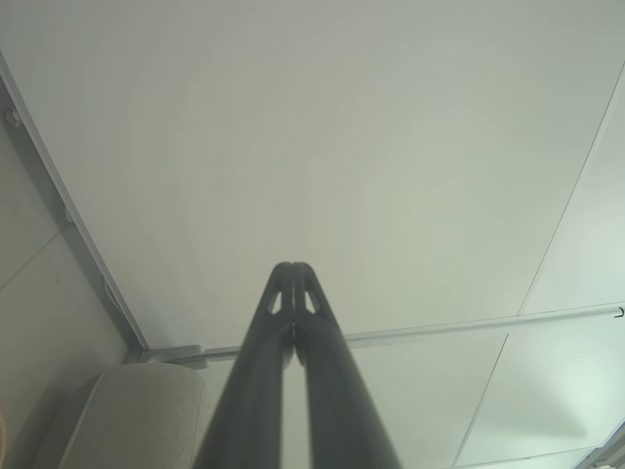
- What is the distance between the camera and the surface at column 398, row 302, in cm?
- 93.7 cm.
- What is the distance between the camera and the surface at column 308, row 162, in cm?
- 68.7 cm.
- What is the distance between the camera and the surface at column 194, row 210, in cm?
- 71.0 cm.
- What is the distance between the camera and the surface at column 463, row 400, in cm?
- 124.1 cm.
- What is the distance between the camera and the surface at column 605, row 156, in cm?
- 74.8 cm.
